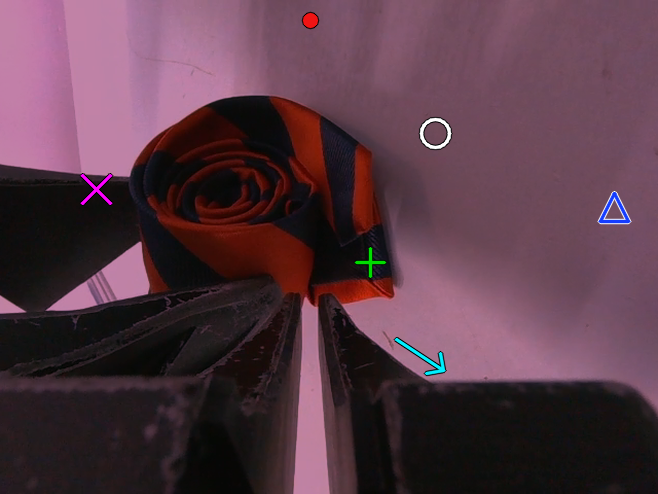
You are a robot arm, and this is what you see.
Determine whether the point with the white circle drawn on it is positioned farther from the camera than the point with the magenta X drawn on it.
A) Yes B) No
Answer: B
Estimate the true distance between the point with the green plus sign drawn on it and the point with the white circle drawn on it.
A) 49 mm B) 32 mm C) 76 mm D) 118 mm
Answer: A
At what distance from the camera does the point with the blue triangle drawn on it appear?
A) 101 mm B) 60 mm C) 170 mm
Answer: A
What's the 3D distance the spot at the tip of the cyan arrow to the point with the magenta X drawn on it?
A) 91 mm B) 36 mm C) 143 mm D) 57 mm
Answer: C
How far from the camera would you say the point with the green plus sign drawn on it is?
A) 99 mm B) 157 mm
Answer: B
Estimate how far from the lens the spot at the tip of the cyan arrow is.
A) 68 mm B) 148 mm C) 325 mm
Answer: B
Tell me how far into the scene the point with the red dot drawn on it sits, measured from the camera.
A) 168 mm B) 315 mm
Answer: A
